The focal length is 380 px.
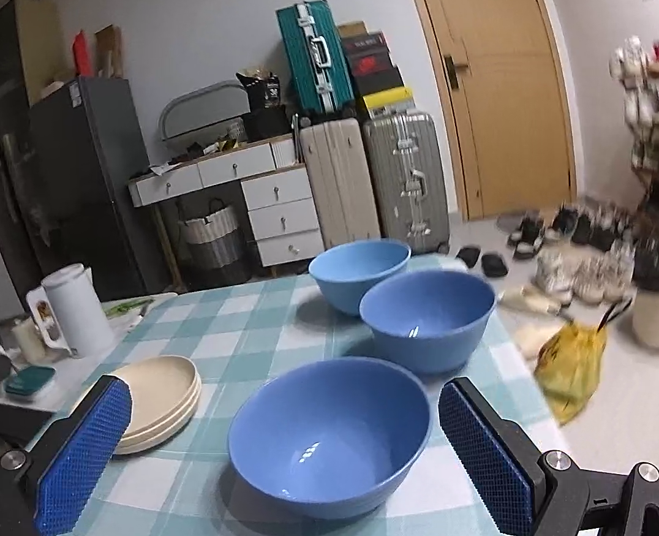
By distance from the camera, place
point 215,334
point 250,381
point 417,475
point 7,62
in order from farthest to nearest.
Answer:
point 7,62 → point 215,334 → point 250,381 → point 417,475

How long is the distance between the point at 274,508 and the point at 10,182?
2839 mm

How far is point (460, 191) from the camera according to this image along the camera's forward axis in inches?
90.56

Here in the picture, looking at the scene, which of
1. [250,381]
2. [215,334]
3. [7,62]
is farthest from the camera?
[7,62]

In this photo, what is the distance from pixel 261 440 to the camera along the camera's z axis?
0.321 m

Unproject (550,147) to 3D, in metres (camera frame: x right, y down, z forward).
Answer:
(1.519, -0.805, 2.161)

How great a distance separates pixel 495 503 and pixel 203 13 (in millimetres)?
2649

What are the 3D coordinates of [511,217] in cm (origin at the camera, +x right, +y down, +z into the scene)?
(122.2, -33.6, 230.7)

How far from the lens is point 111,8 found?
1881 mm

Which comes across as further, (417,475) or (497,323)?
(497,323)

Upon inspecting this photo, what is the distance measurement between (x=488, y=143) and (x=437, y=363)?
218.5 centimetres

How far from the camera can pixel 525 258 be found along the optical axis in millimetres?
1659

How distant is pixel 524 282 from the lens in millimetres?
1486

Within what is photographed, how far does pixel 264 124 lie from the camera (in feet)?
5.874

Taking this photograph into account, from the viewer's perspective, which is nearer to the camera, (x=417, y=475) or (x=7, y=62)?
(x=417, y=475)

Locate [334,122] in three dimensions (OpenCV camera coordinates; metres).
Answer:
(0.037, -0.691, 1.712)

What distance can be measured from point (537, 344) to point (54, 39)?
3447 mm

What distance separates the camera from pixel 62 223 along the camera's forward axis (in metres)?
1.916

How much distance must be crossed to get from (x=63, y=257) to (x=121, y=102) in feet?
3.612

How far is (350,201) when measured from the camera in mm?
1843

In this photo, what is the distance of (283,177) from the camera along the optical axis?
1835 mm

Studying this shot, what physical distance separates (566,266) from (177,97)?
7.716ft

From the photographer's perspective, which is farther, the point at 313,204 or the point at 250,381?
the point at 313,204
